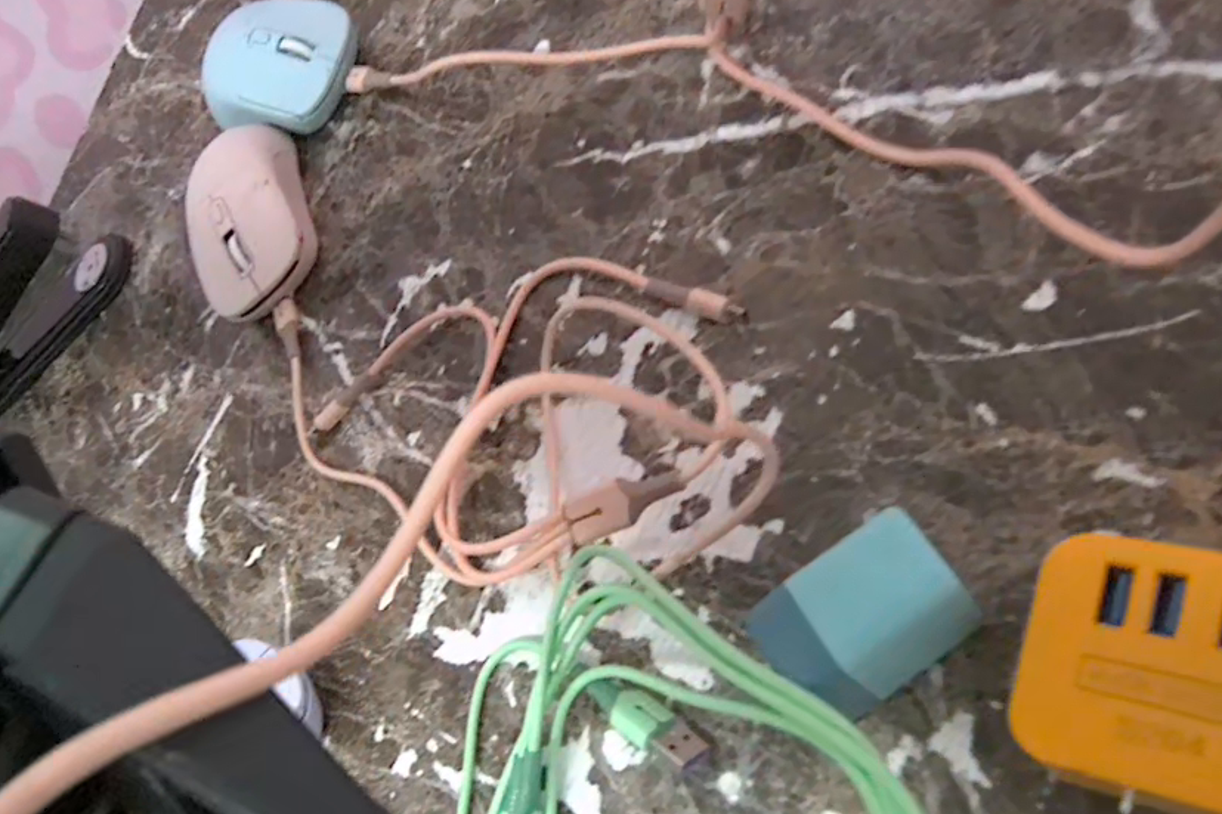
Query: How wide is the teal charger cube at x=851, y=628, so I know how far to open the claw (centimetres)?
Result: 4.4 cm.
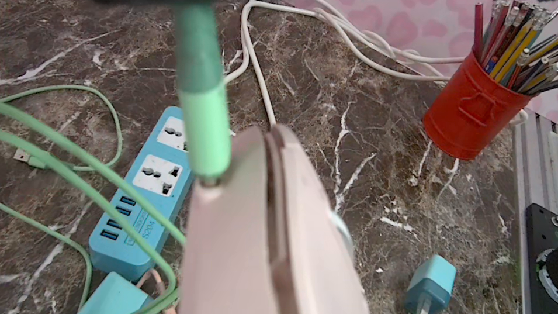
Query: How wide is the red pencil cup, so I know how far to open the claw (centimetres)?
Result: 8.4 cm.
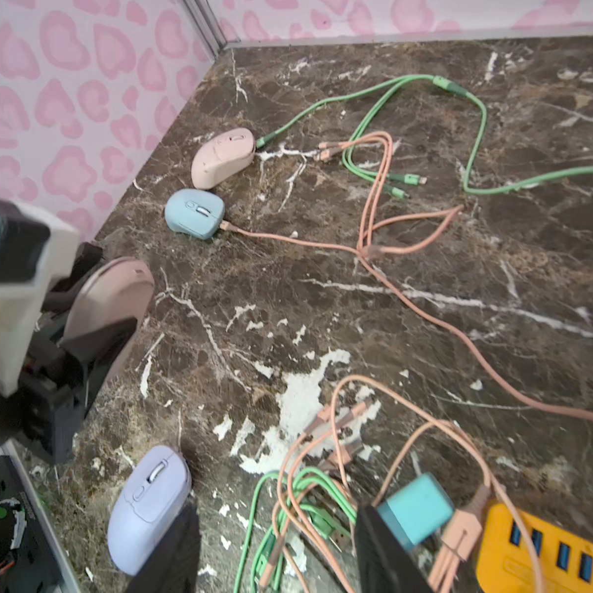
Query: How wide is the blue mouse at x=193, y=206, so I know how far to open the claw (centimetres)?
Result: 5.8 cm.
